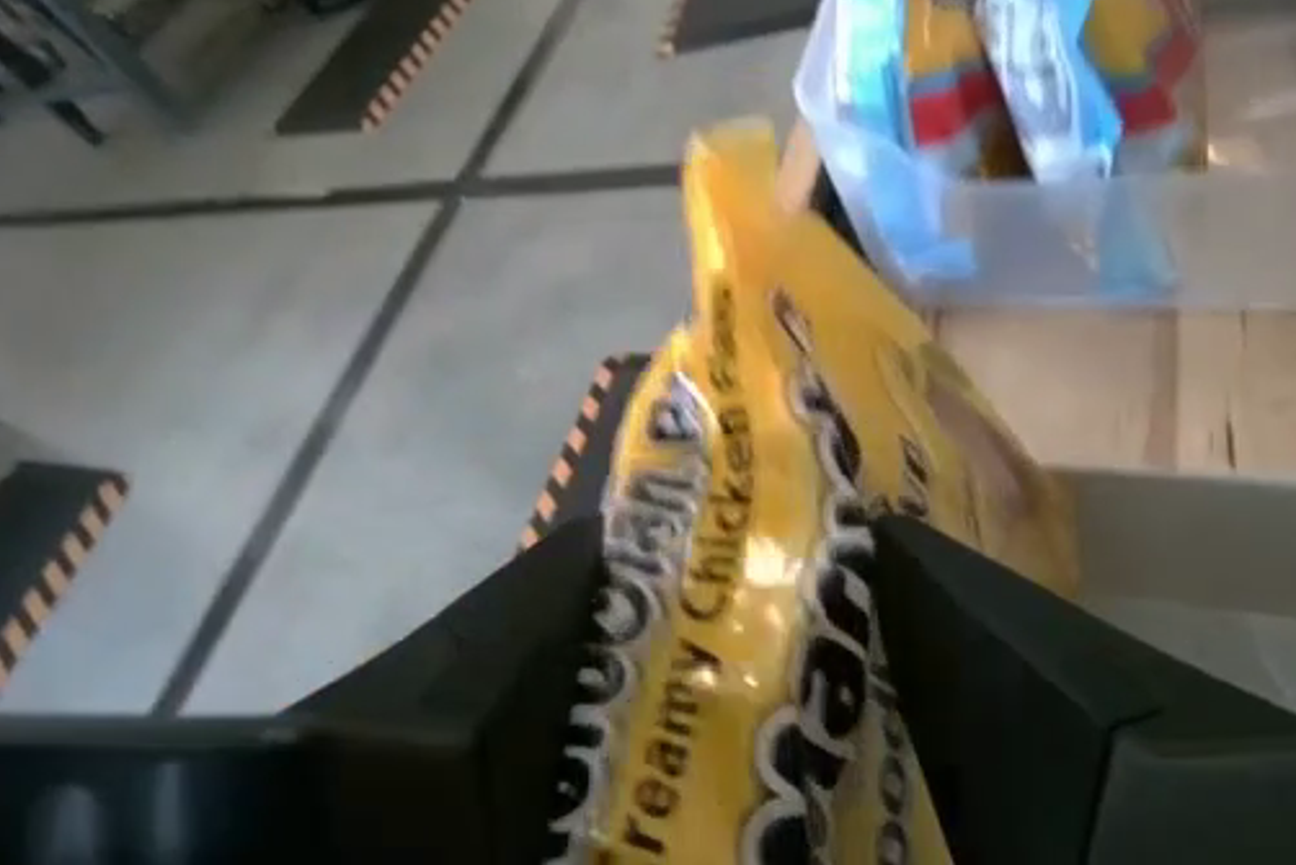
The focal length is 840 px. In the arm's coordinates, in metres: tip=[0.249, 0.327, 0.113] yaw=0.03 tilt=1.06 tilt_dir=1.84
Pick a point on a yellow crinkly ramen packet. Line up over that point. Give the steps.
Yellow crinkly ramen packet: pixel (814, 595)
Going straight down, the gripper lands at: (754, 556)
Offset right in the image ~ 0.011 m
Offset up in the image ~ -0.014 m
Image right, in the arm's axes = (cos(yaw), sin(yaw)) = (cos(0.03), sin(0.03)) = (1.000, 0.030)
Image up, in the arm's axes = (-sin(yaw), cos(yaw)) = (-0.030, 1.000)
Move = offset right * image right + offset up * image up = 0.011 * (1.000, 0.030) + (-0.014) * (-0.030, 1.000) = (0.011, -0.014) m
Goal = tip + move = (0.249, 0.327) + (0.011, -0.014) = (0.260, 0.313) m
Distance to move = sqrt(0.011**2 + (-0.014)**2) = 0.018 m
Lined up before the move (within 0.02 m)? 0.018 < 0.02, so yes
